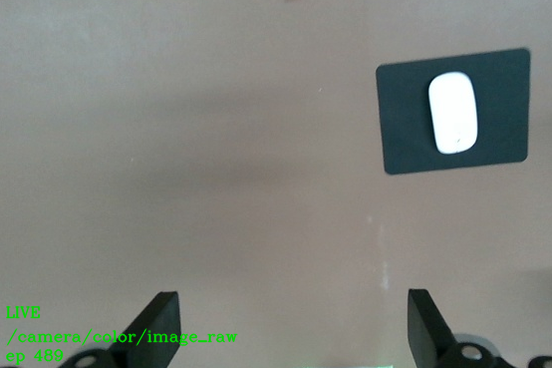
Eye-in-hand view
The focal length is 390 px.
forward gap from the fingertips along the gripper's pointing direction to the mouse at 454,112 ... 0.380 m
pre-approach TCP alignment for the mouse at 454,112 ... Right by 0.195 m, then up by 0.083 m
